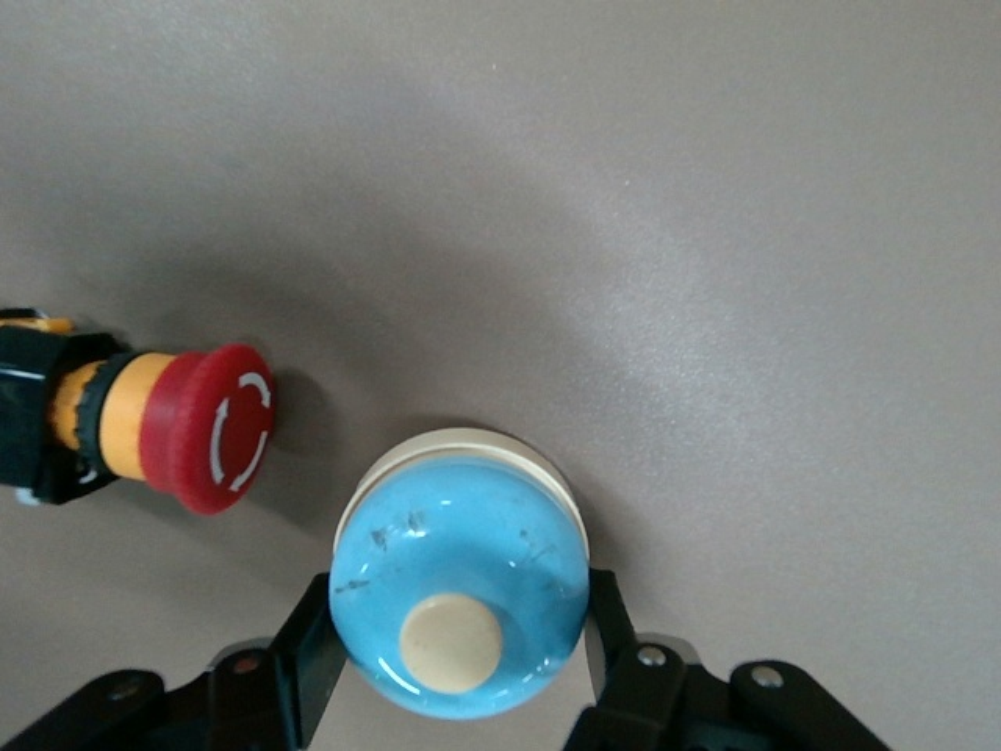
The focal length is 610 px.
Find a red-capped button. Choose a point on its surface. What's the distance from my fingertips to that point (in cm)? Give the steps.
Where the fingertips would meet: pixel (464, 598), depth ≈ 16.4 cm
Red-capped button: pixel (207, 429), depth ≈ 12.6 cm
Forward = object depth − fingertip depth = 12.6 − 16.4 = -3.8 cm
Right of the fingertips ≈ -5.1 cm
Down from the fingertips ≈ -4.9 cm
Total distance = √(forward² + right² + down²) = √((-3.8)² + (-5.1)² + (-4.9)²) = 8.0 cm
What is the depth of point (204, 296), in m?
0.152
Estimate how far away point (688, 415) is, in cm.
15.7
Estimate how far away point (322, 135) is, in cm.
14.7
